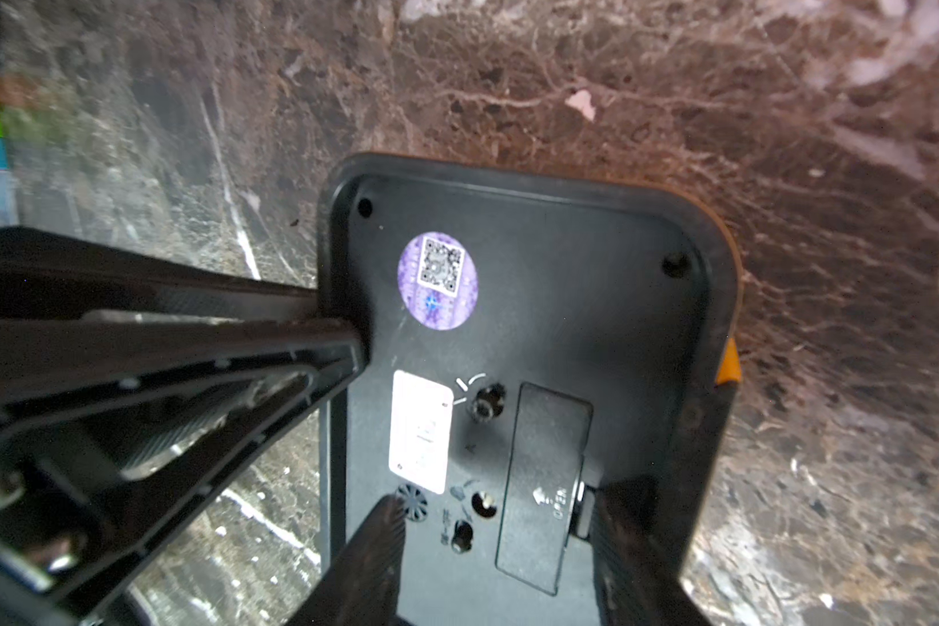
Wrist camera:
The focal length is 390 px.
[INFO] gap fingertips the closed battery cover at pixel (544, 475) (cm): 1.4
